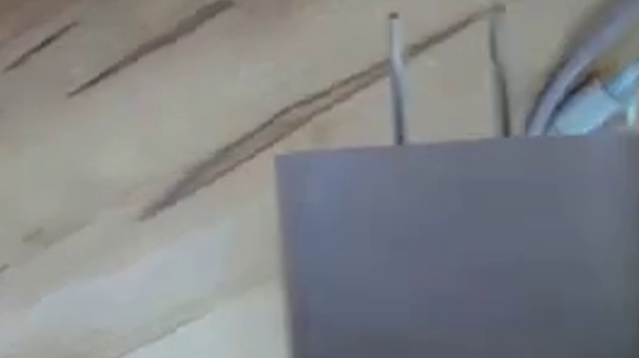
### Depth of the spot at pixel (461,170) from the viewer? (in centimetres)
Roughly 8.4 centimetres

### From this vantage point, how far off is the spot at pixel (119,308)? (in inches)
Roughly 8.8 inches

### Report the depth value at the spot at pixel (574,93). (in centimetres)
Roughly 24.4 centimetres

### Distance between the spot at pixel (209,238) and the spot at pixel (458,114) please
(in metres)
Roughly 0.078 metres

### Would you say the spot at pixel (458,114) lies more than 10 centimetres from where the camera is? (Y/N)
Y

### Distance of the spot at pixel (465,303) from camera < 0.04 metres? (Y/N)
N

